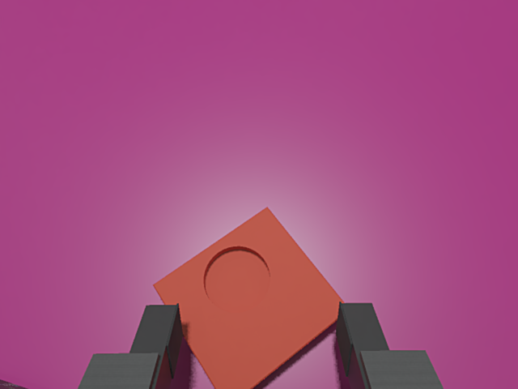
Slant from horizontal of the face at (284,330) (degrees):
0
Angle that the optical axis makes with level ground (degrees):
65
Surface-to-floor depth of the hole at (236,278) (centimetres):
0.5
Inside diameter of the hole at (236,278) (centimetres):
3.2
